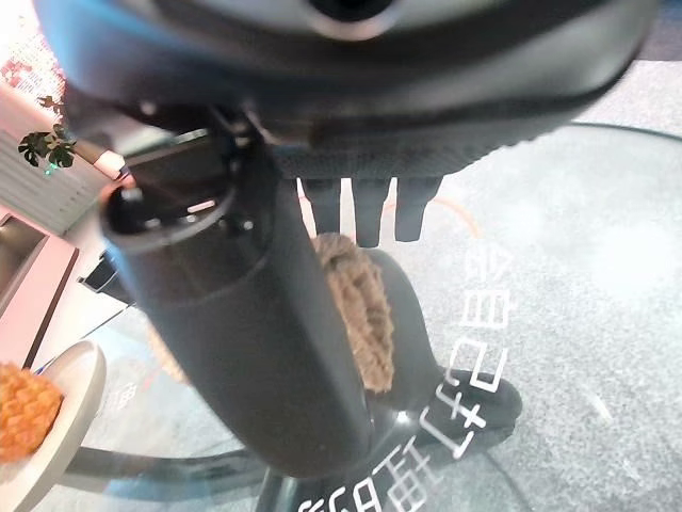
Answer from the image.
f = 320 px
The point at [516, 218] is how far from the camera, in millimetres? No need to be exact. The distance between the lens and the point at [516, 218] is 608 millimeters.
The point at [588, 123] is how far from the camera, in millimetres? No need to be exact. The distance between the lens and the point at [588, 123] is 633 millimeters.
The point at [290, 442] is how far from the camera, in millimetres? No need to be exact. The distance between the lens and the point at [290, 442] is 82 millimeters.
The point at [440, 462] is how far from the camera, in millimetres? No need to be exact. The distance between the lens and the point at [440, 462] is 136 millimeters.
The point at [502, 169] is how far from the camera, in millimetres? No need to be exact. The distance between the lens and the point at [502, 169] is 698 millimeters.
